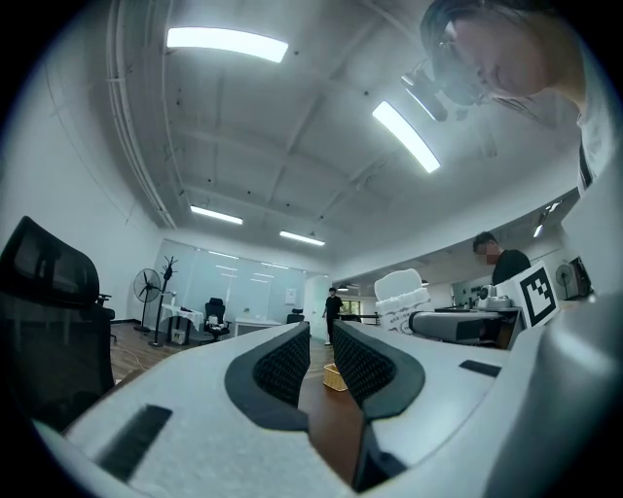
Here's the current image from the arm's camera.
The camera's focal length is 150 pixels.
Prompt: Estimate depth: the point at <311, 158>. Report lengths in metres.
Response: 2.573 m

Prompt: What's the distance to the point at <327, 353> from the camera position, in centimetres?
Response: 318.9 cm

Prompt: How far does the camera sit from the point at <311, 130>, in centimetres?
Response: 206.9 cm

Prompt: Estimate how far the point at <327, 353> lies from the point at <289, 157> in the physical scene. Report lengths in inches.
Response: 174.6 in

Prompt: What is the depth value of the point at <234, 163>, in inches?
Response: 101.9 in

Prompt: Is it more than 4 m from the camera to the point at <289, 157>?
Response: no

